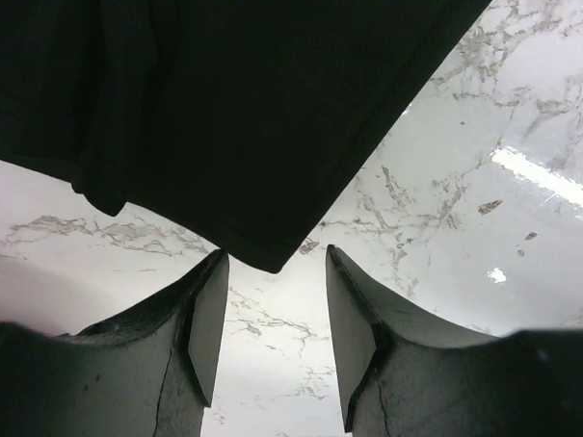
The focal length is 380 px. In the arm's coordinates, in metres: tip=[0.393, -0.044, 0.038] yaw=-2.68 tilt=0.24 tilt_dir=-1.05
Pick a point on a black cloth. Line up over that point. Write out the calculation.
Black cloth: pixel (220, 102)
Spot straight below the gripper: (277, 221)
Gap right in the picture ≈ -0.020 m
Gap up in the picture ≈ 0.054 m
Picture right, in the arm's axes = (cos(yaw), sin(yaw)) = (cos(-2.68), sin(-2.68)) = (-0.895, -0.445)
Picture up, in the arm's axes = (-sin(yaw), cos(yaw)) = (0.445, -0.895)
Move = gap right × picture right + gap up × picture up = -0.020 × (-0.895, -0.445) + 0.054 × (0.445, -0.895) = (0.042, -0.039) m
New position = tip + move = (0.393, -0.044) + (0.042, -0.039) = (0.435, -0.083) m
Length of the move = √(0.042² + (-0.039)²) = 0.057 m
Lined up already (within 0.02 m)? 0.057 ≥ 0.02, so no
